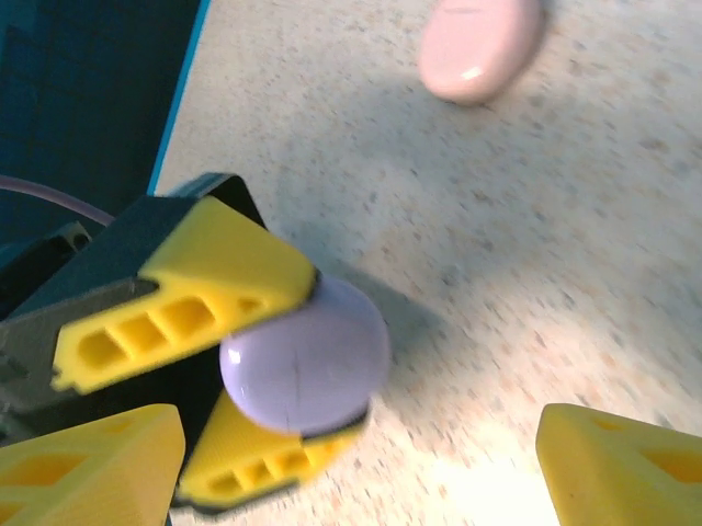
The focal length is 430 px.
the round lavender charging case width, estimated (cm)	4.7
